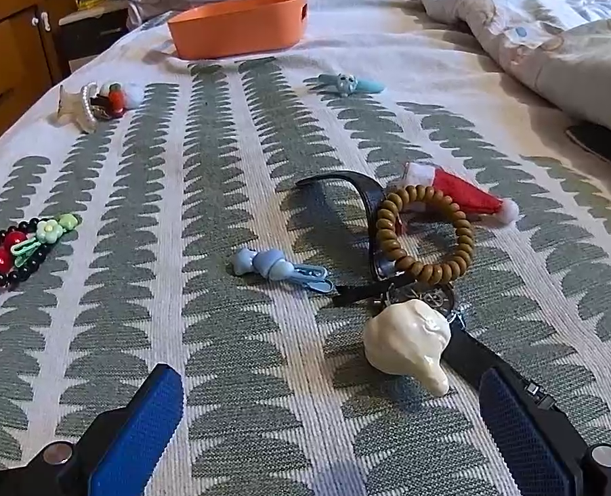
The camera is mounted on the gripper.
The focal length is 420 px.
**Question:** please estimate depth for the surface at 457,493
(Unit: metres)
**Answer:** approximately 0.125 metres

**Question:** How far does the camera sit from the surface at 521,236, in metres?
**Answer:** approximately 0.216 metres

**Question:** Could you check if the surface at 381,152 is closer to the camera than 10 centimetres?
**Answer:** no

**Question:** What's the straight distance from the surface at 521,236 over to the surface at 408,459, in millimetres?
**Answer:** approximately 143 millimetres

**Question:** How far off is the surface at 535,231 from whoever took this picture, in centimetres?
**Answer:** approximately 21.7 centimetres

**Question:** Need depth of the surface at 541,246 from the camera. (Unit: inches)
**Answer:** approximately 8.2 inches

